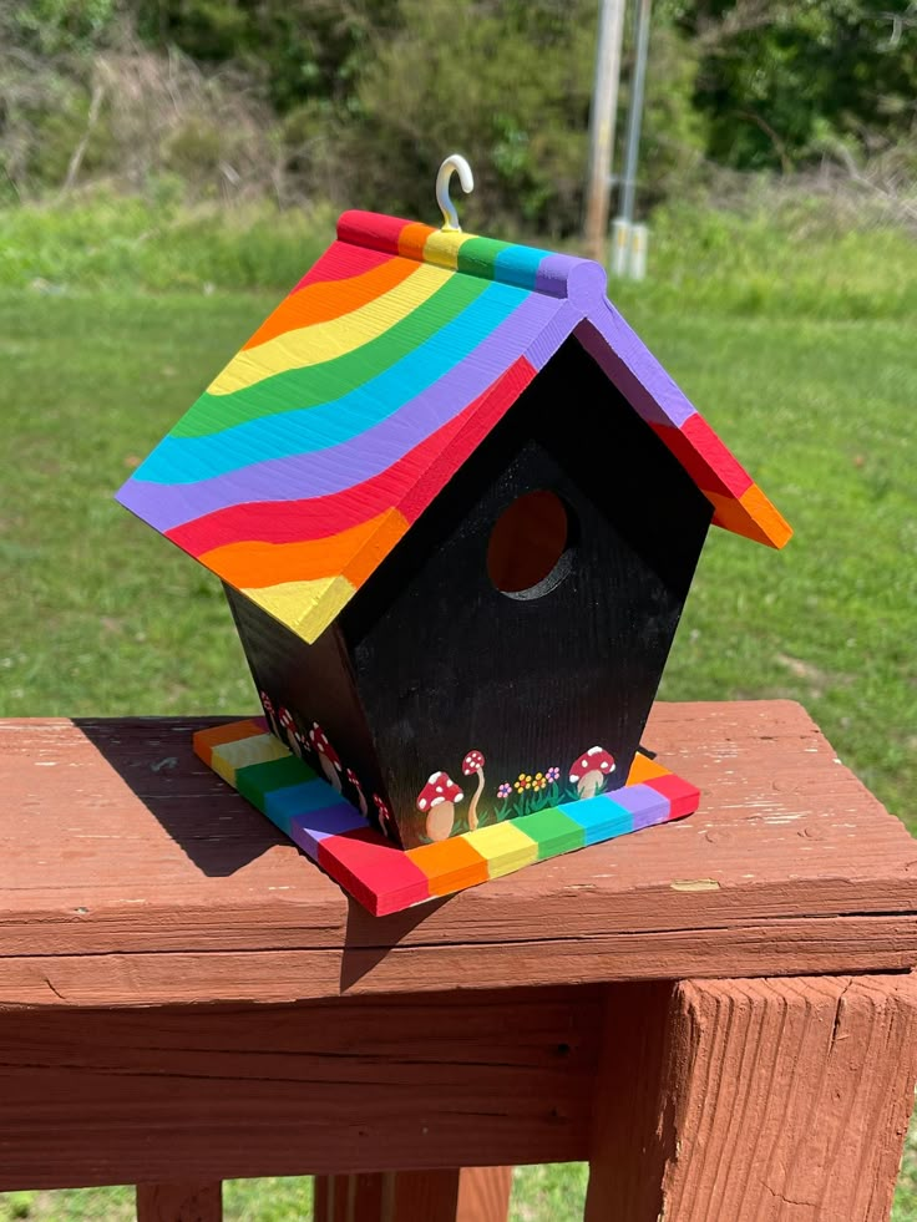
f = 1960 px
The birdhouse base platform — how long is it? It's 185 millimetres long.
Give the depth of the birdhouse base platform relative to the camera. 704 millimetres.
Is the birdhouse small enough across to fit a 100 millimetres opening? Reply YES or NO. NO
